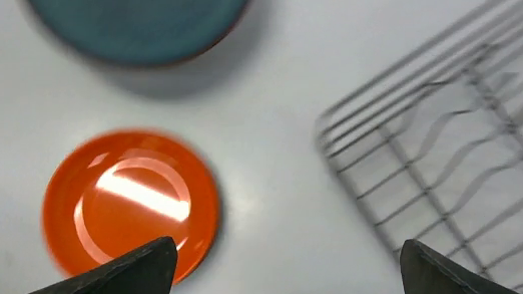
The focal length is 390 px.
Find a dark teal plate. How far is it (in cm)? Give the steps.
Location: (130, 12)
Opposite edges: (36, 13), (241, 13)
Apparent size = 241 - 36 = 205 px
True size ≈ 18.0 cm
Distance = focal length × true size / apparent size = 390 × 18.0 / 205 = 34.2 cm
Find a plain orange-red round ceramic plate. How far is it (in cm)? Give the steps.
Location: (130, 188)
Opposite edges: (44, 198), (218, 211)
Apparent size = √((218 - 44)² + (211 - 198)²) = 174 px
True size ≈ 15.3 cm
Distance = focal length × true size / apparent size = 390 × 15.3 / 174 = 34.3 cm
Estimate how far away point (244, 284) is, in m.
0.369
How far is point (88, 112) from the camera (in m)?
0.383
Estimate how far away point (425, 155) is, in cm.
39.2
